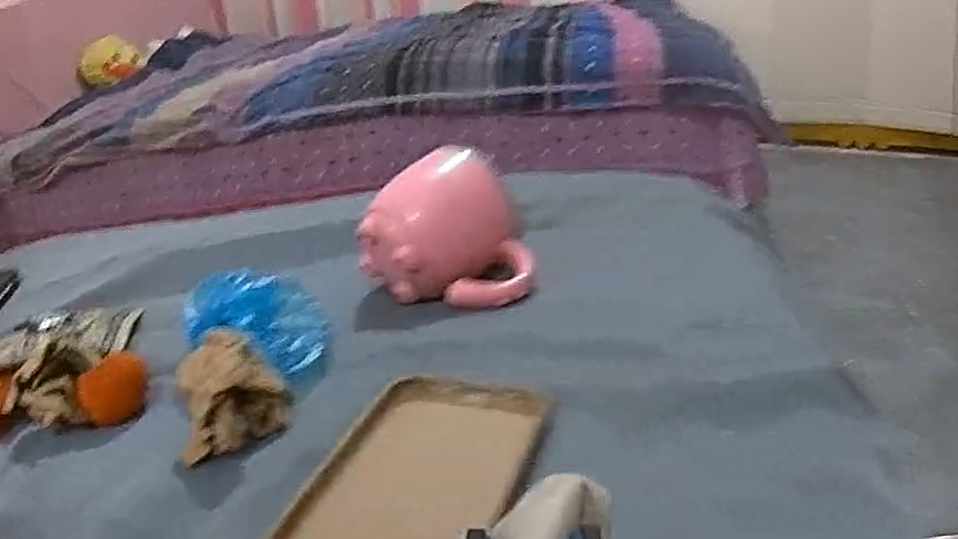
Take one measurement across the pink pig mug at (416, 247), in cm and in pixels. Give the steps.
Real size ≈ 9.3 cm
Edge pixels: (362, 268), (514, 211)
Size in pixels = √((514 - 362)² + (268 - 211)²) = 162 px
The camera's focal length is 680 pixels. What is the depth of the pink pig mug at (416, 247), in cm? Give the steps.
Distance = focal length × real size / size in pixels = 680 × 9.3 / 162 = 39.0 cm
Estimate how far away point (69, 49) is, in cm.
193.2
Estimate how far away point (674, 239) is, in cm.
41.7
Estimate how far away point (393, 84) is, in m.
1.21
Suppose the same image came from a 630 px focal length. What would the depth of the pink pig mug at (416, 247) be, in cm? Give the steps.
Distance = focal length × real size / size in pixels = 630 × 9.3 / 162 = 36.2 cm
